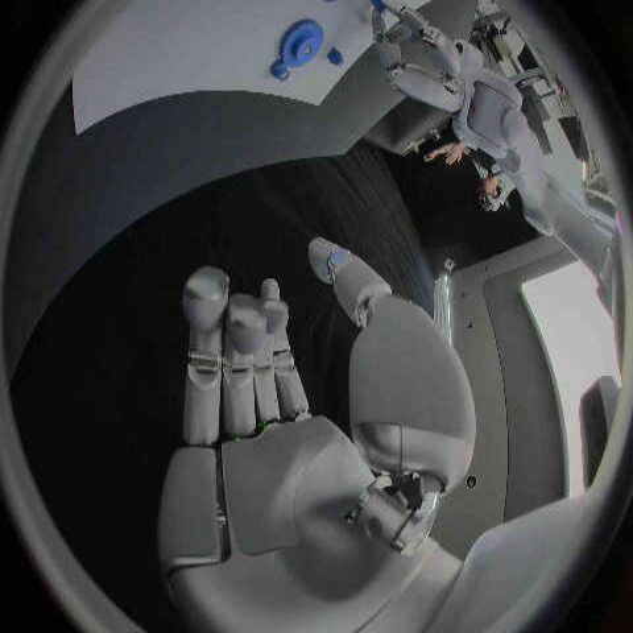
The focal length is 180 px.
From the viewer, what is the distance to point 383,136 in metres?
1.058

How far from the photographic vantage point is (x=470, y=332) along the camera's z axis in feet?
6.911

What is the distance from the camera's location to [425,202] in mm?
2579

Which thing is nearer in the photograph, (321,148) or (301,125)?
(301,125)

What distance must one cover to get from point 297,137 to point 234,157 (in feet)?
0.575

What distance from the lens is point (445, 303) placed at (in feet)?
9.052

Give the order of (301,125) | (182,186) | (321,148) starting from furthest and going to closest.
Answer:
(321,148)
(301,125)
(182,186)

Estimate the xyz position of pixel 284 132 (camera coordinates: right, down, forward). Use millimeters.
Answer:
(-57, -304, 292)

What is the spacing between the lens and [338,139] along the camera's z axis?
49.8 centimetres

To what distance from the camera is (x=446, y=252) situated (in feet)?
9.363

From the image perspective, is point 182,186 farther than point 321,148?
No

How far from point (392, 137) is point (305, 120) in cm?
130.4

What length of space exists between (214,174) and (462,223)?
12.670 ft

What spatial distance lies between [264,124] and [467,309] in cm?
341.5

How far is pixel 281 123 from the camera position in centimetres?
25.9

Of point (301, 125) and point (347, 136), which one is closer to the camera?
point (301, 125)

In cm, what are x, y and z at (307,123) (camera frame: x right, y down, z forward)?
(-0.9, -34.6, 31.1)

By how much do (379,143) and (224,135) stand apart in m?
1.417

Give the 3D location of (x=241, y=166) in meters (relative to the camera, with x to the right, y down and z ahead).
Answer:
(-0.143, -0.244, 0.300)

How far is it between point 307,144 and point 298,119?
0.139m

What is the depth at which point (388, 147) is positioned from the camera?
3.712 ft

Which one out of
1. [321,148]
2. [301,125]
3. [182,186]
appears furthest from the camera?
[321,148]

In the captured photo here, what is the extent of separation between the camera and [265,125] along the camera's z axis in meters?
0.239
